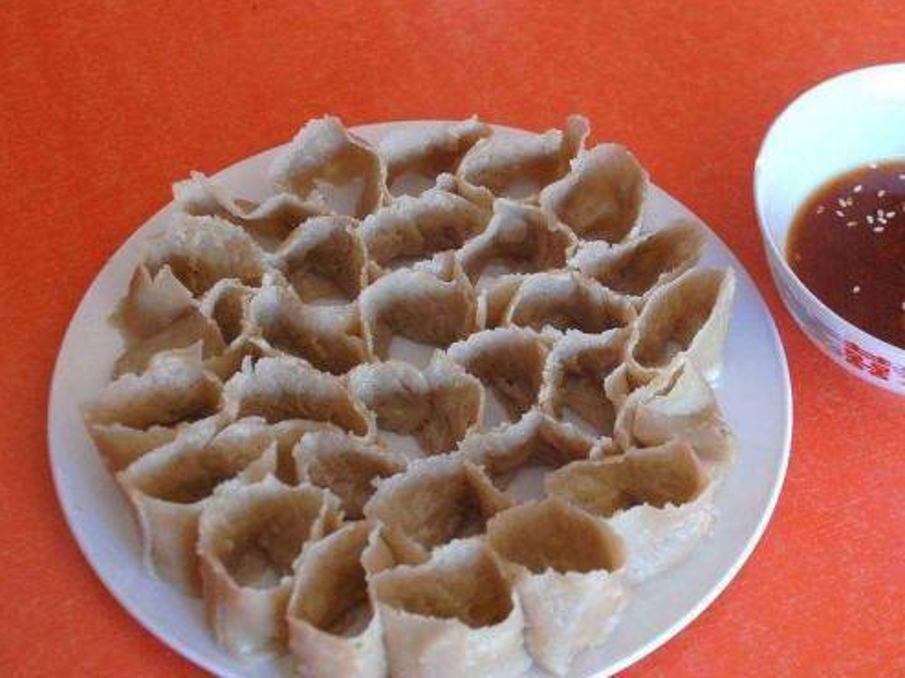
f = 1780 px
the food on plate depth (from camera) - 528 millimeters
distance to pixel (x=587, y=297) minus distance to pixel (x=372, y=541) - 72 millimeters
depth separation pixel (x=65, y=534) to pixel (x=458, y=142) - 76 millimeters
